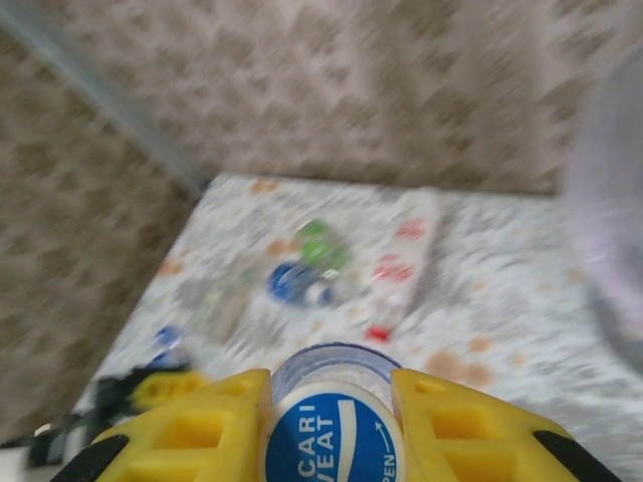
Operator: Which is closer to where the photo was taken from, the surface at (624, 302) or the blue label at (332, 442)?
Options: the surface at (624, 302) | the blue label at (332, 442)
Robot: the blue label at (332, 442)
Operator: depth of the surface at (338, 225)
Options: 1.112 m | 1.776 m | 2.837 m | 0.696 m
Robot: 0.696 m
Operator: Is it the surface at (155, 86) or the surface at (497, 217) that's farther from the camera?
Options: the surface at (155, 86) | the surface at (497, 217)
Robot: the surface at (155, 86)
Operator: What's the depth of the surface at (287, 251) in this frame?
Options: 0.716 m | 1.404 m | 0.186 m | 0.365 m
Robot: 0.716 m
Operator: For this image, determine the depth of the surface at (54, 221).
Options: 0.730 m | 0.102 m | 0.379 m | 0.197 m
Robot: 0.730 m
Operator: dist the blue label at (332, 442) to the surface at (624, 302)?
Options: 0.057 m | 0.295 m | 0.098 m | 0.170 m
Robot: 0.295 m
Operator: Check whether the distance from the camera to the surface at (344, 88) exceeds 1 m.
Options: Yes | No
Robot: No
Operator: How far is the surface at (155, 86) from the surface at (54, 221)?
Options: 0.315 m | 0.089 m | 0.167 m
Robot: 0.315 m
